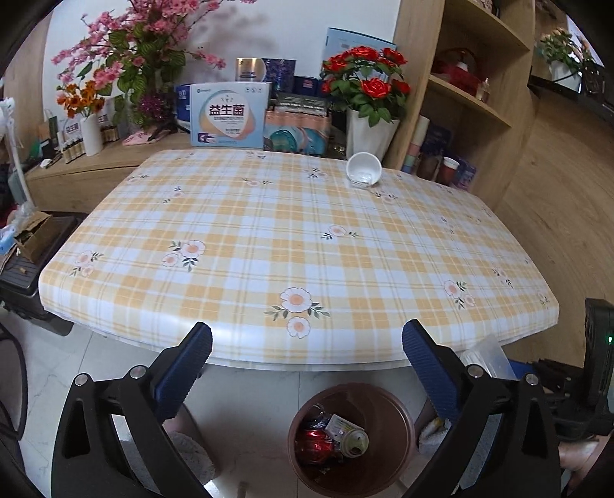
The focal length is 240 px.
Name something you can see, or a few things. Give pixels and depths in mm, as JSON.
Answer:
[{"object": "brown bin", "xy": [401, 418], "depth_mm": 384}, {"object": "table", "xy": [307, 238], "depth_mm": 382}, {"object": "crushed red can", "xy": [317, 441], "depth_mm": 464}, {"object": "white cup", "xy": [363, 169], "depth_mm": 547}]

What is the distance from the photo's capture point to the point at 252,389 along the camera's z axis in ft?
2.03

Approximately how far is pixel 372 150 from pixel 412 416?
35.02 inches

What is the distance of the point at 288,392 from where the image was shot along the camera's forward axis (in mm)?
629

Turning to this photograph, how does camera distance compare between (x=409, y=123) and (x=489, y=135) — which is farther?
(x=489, y=135)

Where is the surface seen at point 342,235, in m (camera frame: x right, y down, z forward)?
(0.064, -0.033, 0.401)

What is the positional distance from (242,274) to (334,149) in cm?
68.8

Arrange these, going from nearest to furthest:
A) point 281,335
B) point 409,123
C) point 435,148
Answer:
point 281,335 → point 409,123 → point 435,148

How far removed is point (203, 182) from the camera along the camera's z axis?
0.47m

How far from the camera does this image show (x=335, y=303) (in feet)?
0.97

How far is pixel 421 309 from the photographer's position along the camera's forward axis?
30.7 cm

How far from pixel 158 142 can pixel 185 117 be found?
160 millimetres

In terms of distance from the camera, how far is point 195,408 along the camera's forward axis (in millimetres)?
532

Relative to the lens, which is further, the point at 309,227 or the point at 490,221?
the point at 490,221

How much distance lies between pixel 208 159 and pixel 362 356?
591 millimetres

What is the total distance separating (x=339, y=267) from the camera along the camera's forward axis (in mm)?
345

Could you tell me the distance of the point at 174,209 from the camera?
387 millimetres

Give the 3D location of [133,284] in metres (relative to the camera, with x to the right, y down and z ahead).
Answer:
(-0.235, 0.040, 0.260)
